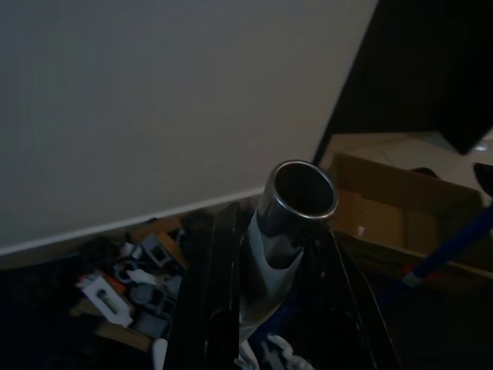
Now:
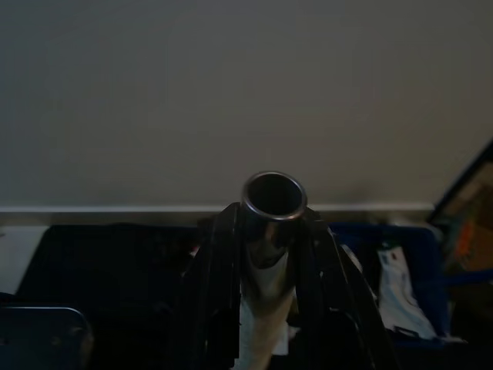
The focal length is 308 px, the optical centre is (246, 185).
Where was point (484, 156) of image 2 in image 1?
[329, 130]
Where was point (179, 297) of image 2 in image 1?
on the gripper
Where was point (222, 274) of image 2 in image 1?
on the gripper
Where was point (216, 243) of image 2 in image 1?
on the gripper
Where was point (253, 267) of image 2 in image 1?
on the gripper
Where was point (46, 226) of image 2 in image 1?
out of view
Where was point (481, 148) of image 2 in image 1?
[325, 124]
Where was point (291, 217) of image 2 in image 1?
on the gripper
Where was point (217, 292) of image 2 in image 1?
on the gripper
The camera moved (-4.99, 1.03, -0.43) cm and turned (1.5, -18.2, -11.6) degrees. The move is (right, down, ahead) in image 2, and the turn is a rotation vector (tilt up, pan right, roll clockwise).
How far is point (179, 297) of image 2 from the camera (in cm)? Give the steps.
Match in image 1: it moves with the camera, so can't triangulate
Depth by eye ≈ 6.7 cm
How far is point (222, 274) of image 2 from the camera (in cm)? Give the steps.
Match in image 1: it moves with the camera, so can't triangulate
Depth by eye ≈ 6.8 cm
